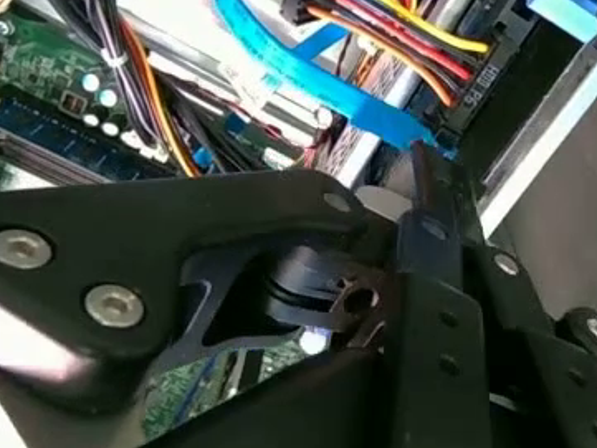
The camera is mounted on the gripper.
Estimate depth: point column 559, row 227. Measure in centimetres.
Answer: 25.8 cm
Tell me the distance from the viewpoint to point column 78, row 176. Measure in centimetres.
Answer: 31.9 cm
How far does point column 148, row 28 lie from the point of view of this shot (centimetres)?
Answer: 31.4 cm
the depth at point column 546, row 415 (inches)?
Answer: 3.3 in
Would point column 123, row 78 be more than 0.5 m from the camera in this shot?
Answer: no
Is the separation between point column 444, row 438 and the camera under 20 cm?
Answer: yes
